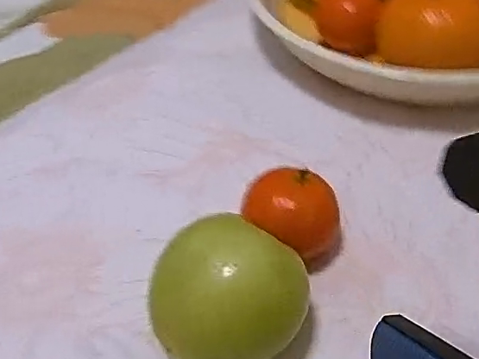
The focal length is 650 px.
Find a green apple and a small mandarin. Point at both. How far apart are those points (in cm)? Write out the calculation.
Green apple: at (229, 294), depth: about 20.0 cm
Small mandarin: at (291, 210), depth: about 23.4 cm
Difference in the image plane: about 3.6 cm
Depth difference = 23.4 - 20.0 = 3.4 cm
Straight-line distance = sqrt(difference in the image plane^2 + depth difference^2) = sqrt(3.6^2 + 3.4^2) = 5.0 cm
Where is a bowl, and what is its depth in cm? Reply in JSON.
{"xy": [428, 81], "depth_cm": 26.2}
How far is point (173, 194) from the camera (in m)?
0.289
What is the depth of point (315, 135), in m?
0.297
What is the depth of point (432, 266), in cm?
23.7
